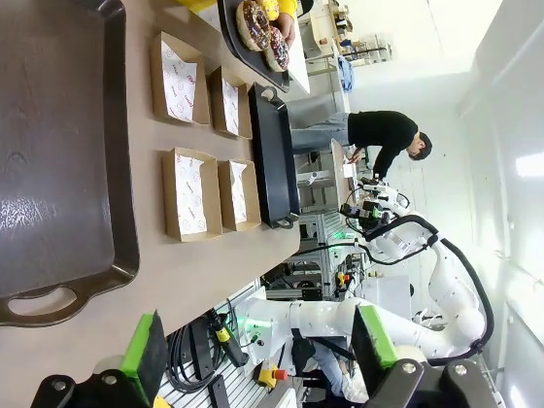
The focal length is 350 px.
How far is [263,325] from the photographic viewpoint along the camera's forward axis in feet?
3.384

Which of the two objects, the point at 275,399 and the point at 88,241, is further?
the point at 275,399

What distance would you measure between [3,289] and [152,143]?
310mm

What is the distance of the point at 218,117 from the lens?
28.06 inches

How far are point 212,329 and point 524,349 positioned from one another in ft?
10.763

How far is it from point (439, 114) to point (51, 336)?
15.816 feet

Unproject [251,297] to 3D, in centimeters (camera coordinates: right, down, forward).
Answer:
(-6.6, 30.3, 111.0)

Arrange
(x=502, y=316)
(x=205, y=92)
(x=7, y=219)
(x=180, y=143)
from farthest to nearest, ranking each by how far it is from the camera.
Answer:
(x=502, y=316) → (x=205, y=92) → (x=180, y=143) → (x=7, y=219)

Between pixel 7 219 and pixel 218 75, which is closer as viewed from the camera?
pixel 7 219

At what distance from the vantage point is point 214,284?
0.629 m

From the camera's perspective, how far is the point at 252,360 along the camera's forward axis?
1.031 metres

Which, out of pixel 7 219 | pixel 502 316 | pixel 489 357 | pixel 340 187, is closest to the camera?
pixel 7 219

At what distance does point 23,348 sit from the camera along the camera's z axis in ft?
0.862

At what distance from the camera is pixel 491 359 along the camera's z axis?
350.7 centimetres

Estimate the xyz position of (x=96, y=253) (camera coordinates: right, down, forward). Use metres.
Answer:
(-0.207, 0.059, 0.379)

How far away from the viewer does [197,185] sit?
0.618 m

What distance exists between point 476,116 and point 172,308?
421.3 cm

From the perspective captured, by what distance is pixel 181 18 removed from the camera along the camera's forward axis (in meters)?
0.602

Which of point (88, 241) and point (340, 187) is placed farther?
point (340, 187)

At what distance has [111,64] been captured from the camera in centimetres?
40.8

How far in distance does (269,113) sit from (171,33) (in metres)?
0.481

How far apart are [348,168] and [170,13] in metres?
2.250

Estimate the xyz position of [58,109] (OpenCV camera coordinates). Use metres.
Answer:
(-0.239, -0.107, 0.336)
